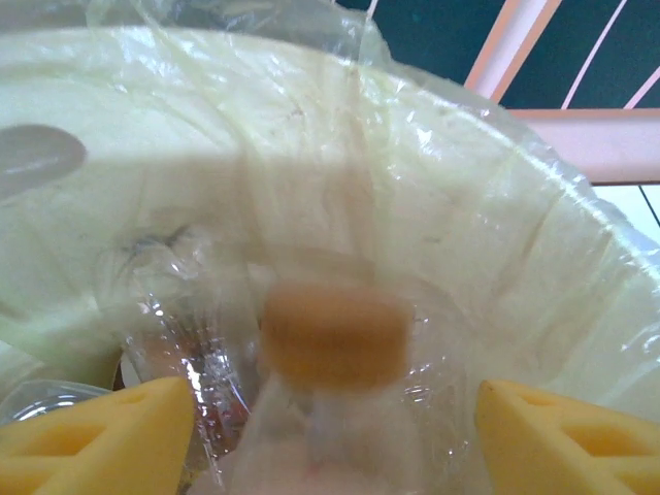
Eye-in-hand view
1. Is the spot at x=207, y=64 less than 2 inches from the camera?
nope
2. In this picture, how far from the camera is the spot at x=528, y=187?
Approximately 111 millimeters.
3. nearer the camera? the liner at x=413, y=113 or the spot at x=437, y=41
That's the liner at x=413, y=113.
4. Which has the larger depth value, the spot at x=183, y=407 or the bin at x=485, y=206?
It would be the bin at x=485, y=206.
